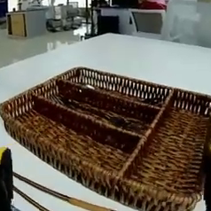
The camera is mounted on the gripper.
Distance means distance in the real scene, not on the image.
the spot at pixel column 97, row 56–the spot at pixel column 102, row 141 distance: 49.1 cm
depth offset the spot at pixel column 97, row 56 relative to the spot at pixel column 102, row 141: 42.0 cm
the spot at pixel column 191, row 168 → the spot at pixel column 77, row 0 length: 561.1 cm
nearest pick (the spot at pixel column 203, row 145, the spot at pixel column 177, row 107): the spot at pixel column 203, row 145
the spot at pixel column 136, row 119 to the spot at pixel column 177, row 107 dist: 10.3 cm
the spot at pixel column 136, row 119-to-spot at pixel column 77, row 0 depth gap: 445.5 cm
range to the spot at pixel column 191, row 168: 25.4 cm
